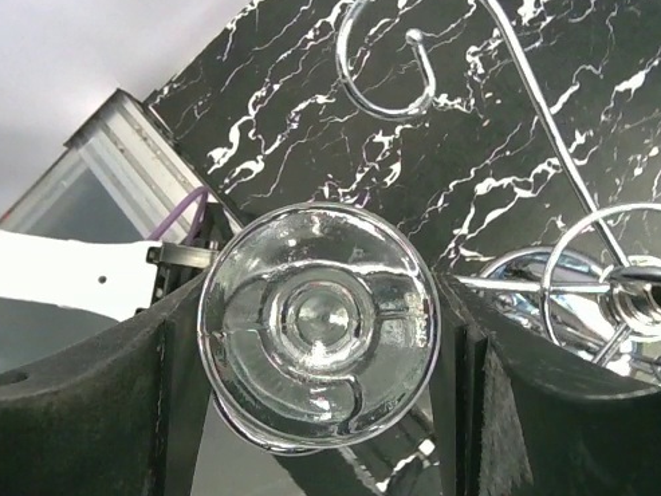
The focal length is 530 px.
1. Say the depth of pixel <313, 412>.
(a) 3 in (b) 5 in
b
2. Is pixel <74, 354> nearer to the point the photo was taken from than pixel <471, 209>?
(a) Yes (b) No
a
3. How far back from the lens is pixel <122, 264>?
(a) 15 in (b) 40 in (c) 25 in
a
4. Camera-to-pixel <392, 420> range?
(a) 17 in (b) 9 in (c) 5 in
c
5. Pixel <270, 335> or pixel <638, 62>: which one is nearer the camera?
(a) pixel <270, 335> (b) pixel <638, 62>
a
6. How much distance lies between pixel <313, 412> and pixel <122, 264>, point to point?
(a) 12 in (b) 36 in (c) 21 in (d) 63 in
a
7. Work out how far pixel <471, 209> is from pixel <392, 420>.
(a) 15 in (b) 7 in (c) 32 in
a
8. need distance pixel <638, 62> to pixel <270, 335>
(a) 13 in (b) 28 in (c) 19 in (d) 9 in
c
